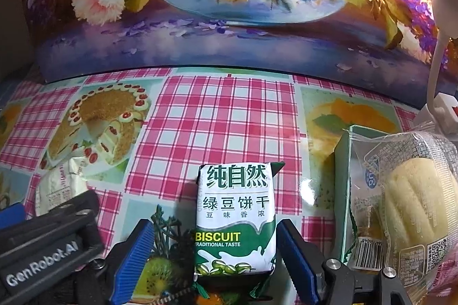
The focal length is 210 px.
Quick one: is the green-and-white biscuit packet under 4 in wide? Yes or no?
yes

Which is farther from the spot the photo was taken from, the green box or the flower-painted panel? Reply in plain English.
the flower-painted panel

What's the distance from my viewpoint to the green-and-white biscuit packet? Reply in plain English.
Looks like 4.0 in.

